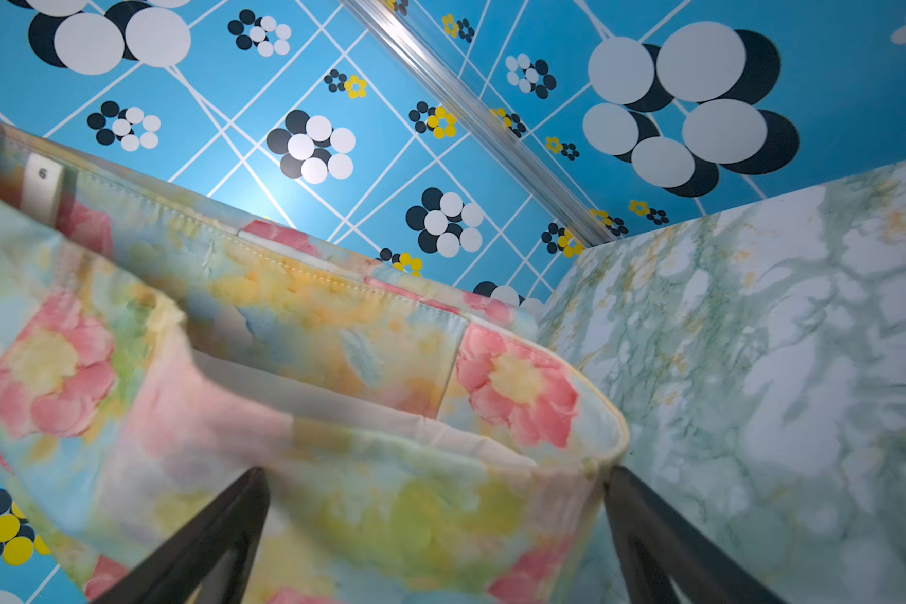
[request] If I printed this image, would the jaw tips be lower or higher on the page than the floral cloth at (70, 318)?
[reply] lower
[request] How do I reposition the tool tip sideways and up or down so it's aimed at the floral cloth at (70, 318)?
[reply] 13.0 cm left, 2.3 cm up
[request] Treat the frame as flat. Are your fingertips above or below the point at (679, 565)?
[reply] above
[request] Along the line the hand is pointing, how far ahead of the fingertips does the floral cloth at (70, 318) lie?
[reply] 4.5 cm
